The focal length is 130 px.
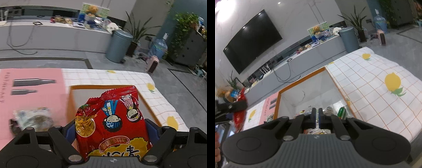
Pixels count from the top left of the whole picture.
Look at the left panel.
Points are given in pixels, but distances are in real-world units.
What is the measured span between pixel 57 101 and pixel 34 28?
1169 mm

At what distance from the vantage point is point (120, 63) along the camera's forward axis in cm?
165.6

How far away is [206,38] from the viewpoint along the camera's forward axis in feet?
7.453

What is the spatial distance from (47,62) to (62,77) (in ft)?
2.868

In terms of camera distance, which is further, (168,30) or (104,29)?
(168,30)

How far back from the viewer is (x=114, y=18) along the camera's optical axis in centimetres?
169.1

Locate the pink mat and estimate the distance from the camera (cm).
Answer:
(26, 96), 37.1 cm

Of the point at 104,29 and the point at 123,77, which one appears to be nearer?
the point at 123,77

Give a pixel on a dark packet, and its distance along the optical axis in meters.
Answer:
[13, 127], 0.250 meters

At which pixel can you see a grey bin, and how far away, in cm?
(118, 46), 150.3 cm

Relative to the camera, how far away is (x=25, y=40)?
1.191 meters

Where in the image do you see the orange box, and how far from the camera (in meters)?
(95, 87), 0.347 meters

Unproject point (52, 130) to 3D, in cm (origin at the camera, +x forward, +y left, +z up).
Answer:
(9.0, 4.0, -3.5)

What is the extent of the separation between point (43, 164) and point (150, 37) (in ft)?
8.006

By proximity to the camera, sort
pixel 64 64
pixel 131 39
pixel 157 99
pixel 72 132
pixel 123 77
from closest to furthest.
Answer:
pixel 72 132 < pixel 157 99 < pixel 123 77 < pixel 64 64 < pixel 131 39

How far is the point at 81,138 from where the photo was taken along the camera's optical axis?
116mm

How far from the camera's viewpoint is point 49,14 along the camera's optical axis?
1.359m

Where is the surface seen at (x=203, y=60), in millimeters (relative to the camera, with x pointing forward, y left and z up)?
(3304, -3323, 858)

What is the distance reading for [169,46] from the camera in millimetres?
2333

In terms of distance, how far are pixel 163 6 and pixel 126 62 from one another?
48.71 inches

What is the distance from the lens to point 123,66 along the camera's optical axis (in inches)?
64.14

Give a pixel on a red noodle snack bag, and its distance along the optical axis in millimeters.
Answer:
(111,121), 123 millimeters
